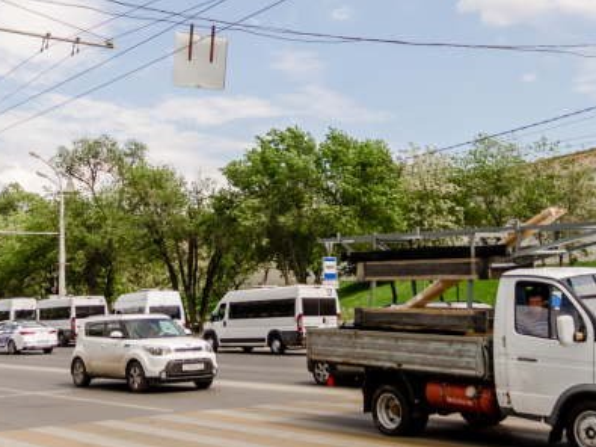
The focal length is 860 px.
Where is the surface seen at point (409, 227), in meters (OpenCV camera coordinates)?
(5.99, 0.20, 47.71)

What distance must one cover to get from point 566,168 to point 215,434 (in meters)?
40.9

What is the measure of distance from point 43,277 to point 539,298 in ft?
190

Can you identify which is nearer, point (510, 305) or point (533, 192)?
point (510, 305)

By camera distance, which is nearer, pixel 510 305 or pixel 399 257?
pixel 510 305

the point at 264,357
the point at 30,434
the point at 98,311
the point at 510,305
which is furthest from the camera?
the point at 98,311

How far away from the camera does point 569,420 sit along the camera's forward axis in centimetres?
935

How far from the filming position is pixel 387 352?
11.4 metres

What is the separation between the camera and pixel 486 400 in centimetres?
1027

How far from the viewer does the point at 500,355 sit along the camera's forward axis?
10.0 m

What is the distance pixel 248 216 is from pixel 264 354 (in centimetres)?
1118

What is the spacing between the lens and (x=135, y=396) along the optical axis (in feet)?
55.8

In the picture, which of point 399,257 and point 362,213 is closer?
point 399,257

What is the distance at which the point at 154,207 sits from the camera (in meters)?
52.4

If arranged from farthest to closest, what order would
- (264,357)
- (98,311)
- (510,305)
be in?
1. (98,311)
2. (264,357)
3. (510,305)

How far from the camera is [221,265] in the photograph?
5765 centimetres

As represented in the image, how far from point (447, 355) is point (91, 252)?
157 ft

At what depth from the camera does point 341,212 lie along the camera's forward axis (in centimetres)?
4492

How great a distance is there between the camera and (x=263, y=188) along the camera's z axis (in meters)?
46.5

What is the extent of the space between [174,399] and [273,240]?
102ft

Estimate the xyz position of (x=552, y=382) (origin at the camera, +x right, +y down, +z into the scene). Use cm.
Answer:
(266, 168, 943)

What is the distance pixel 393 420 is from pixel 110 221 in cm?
4298

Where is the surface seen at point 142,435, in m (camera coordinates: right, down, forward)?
(-2.10, 2.86, 11.51)
